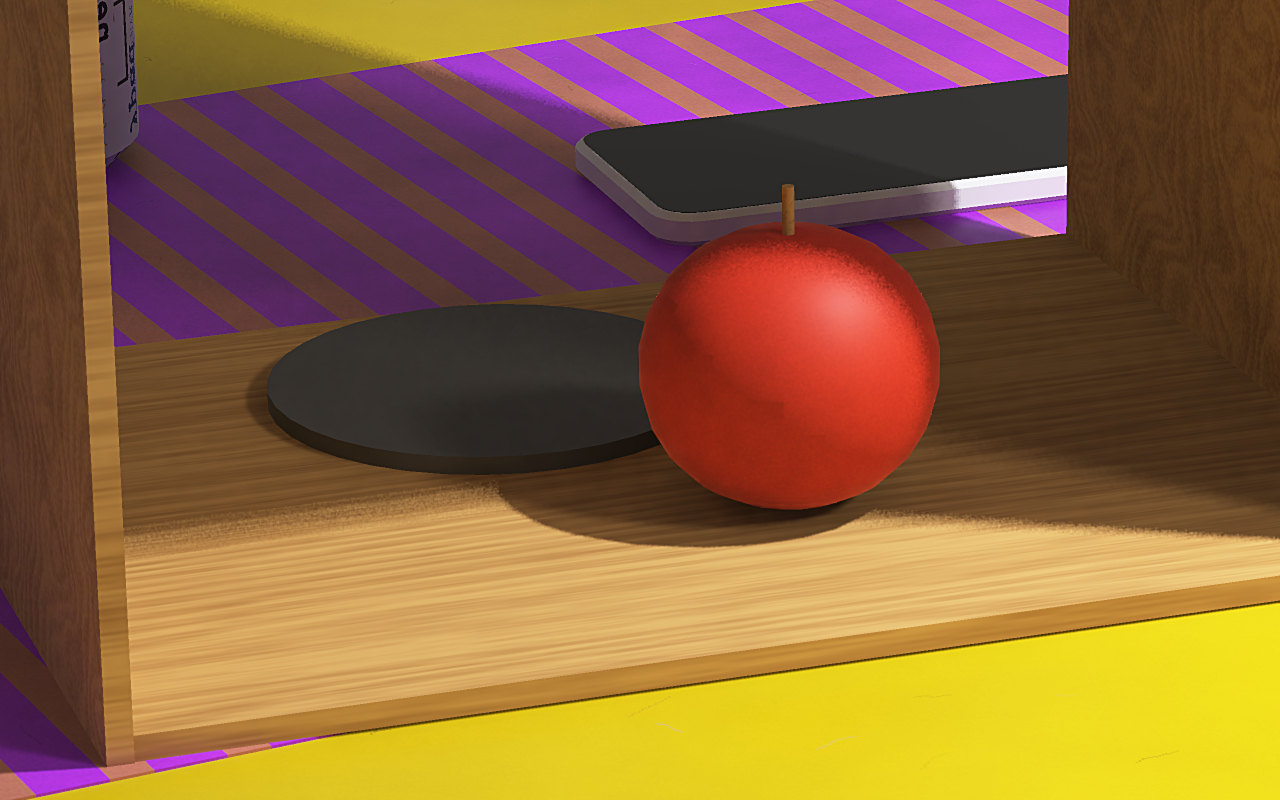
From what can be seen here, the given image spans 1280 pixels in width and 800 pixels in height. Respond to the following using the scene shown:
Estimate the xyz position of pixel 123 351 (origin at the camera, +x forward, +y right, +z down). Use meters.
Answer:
(1.274, -0.115, -0.011)

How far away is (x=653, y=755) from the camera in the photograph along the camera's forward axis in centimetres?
107.4

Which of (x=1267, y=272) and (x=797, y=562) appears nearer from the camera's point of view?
(x=797, y=562)

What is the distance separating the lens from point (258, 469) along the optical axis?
47.35 inches

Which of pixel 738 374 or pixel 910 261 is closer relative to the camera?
pixel 738 374

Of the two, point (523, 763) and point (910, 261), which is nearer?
point (523, 763)

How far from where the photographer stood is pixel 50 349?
1075mm

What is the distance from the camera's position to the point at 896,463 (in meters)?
1.17

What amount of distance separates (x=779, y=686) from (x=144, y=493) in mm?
160

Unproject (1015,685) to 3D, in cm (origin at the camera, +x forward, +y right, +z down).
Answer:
(110.3, 7.2, 5.5)

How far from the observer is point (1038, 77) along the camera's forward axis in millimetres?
1477

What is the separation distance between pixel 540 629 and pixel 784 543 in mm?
66

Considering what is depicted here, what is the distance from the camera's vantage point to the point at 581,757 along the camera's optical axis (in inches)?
42.28

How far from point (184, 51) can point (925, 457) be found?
0.37 metres

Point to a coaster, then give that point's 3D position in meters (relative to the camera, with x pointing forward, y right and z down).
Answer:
(469, 390), at (1.234, -0.037, -0.002)

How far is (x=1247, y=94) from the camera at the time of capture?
122.9 centimetres

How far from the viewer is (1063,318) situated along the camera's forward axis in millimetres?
1285

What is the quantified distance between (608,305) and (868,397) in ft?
0.53
